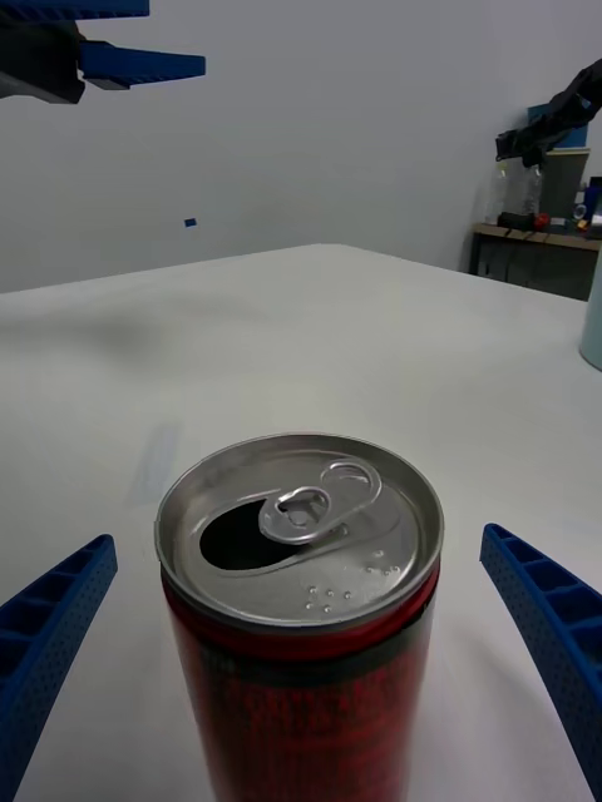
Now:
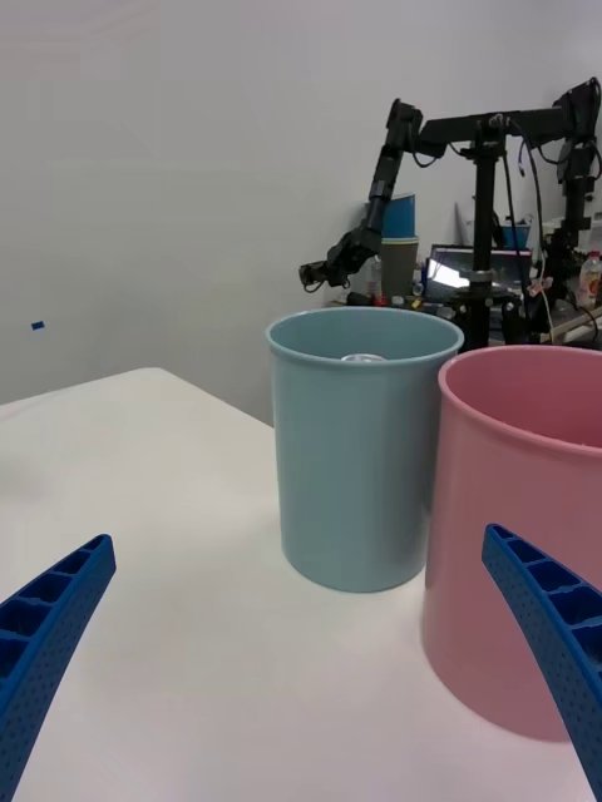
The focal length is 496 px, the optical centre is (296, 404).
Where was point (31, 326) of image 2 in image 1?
[184, 222]
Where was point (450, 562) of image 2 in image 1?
out of view
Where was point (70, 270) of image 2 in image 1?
[224, 164]
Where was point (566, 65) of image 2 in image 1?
out of view
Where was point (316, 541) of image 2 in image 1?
out of view
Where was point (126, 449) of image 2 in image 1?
[338, 292]
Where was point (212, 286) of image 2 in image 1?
[360, 194]
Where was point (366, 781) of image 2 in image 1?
out of view
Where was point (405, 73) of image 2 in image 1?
out of view
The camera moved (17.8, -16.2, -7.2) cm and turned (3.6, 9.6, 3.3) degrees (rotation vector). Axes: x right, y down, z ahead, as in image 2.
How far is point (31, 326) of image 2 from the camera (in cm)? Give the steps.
In image 1: (184, 222)
Lens distortion: small
With the camera's turn undone = (184, 222) rotated by (-3.6, -9.6, -3.3) degrees = (86, 257)
Shift in y = 257 - 326 = -69 px
Pixels from centre = 257 - 404 = -147 px
Depth = (focal length * move down - pixels from centre * move ahead) / shift = (496 * (-16.2) - (-147) * (-7.2)) / (-69) = (-8035.2 - 1058.4) / (-69) = -9093.6 / (-69) = 131.8 cm
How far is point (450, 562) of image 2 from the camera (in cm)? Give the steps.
In image 1: out of view, so can't triangulate
Depth ≈ 31.9 cm
